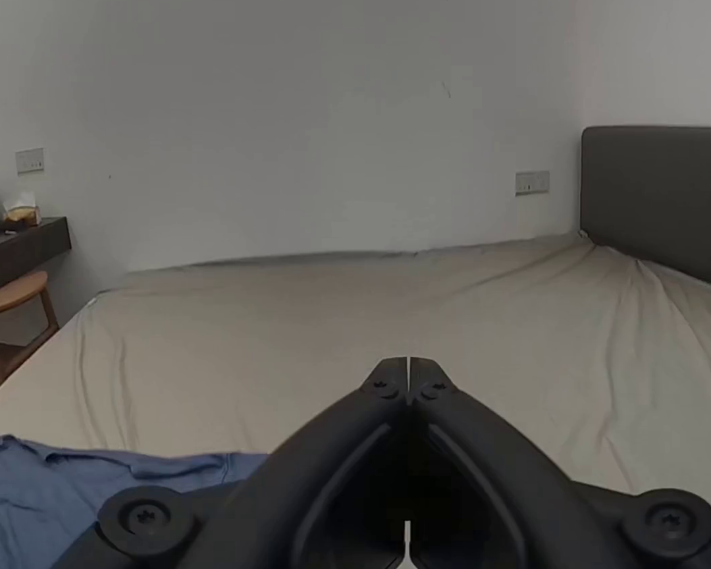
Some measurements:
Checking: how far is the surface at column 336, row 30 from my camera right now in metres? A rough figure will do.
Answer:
approx. 1.2 m
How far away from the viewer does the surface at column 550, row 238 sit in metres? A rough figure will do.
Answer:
approx. 1.5 m
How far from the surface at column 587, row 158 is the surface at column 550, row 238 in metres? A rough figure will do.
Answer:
approx. 0.4 m
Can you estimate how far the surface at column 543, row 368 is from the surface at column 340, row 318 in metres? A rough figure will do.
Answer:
approx. 0.5 m
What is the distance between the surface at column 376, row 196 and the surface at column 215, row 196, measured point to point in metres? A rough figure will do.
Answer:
approx. 0.6 m
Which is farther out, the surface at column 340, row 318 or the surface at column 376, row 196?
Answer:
the surface at column 376, row 196
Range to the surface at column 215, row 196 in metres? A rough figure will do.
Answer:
approx. 1.4 m
